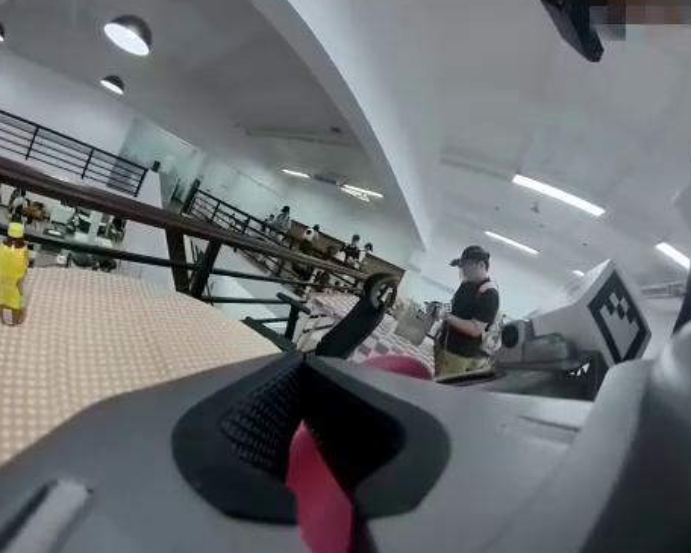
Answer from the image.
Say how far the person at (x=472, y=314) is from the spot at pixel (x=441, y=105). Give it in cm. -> 303.0
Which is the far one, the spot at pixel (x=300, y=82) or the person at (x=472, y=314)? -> spot at pixel (x=300, y=82)
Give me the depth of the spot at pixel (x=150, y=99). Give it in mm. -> 3298
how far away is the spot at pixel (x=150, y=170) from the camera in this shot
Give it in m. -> 4.388
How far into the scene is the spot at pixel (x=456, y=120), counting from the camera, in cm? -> 305.1
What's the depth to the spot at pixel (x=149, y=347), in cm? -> 42.8
